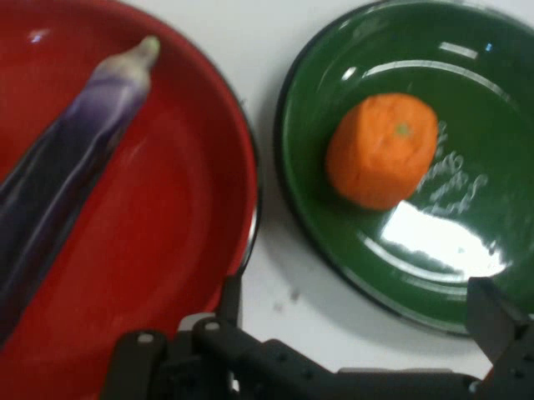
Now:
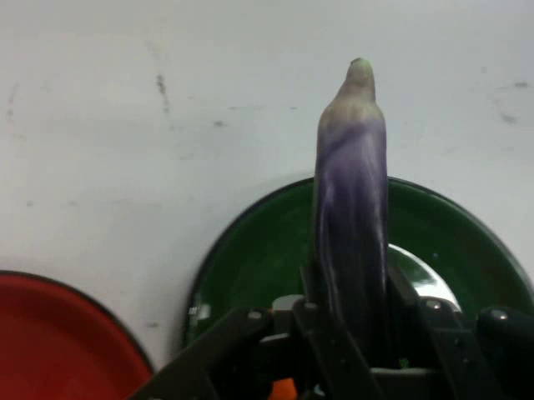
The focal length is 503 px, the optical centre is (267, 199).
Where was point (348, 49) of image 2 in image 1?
out of view
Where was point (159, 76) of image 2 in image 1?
out of view
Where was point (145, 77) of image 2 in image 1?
out of view
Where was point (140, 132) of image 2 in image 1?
out of view
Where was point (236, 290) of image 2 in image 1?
[328, 79]
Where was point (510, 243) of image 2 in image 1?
out of view
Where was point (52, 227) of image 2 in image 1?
out of view
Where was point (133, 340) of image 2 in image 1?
[227, 85]
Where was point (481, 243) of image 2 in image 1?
out of view
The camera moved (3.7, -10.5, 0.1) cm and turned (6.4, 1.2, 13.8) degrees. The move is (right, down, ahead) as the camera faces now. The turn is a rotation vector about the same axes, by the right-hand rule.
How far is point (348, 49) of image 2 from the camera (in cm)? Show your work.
Match in image 1: out of view, so can't triangulate
Depth ≈ 44.0 cm
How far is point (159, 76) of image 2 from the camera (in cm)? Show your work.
Match in image 1: out of view, so can't triangulate
Depth ≈ 41.6 cm
